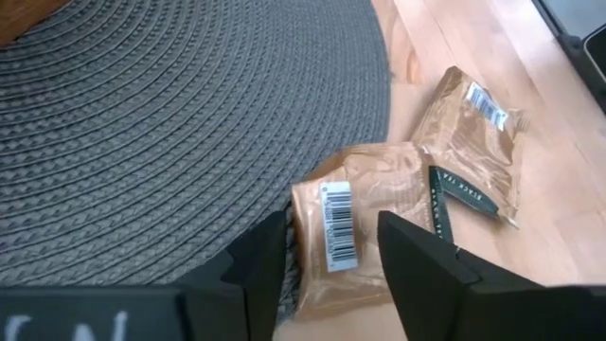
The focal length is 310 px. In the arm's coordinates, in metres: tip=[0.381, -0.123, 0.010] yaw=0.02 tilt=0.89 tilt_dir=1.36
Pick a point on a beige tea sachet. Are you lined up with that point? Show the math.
Beige tea sachet: pixel (355, 223)
Going straight down, the gripper lands at: (333, 226)
Offset right in the picture ≈ 0.008 m
Offset up in the picture ≈ 0.003 m
Picture right, in the arm's axes = (cos(yaw), sin(yaw)) = (cos(0.02), sin(0.02)) = (1.000, 0.020)
Picture up, in the arm's axes = (-sin(yaw), cos(yaw)) = (-0.020, 1.000)
Move = offset right * picture right + offset up * picture up = 0.008 * (1.000, 0.020) + 0.003 * (-0.020, 1.000) = (0.008, 0.003) m
Goal = tip + move = (0.381, -0.123) + (0.008, 0.003) = (0.389, -0.120) m
Length of the move = sqrt(0.008^2 + 0.003^2) = 0.009 m
Lined up (within 0.02 m)? 0.009 < 0.02, so yes
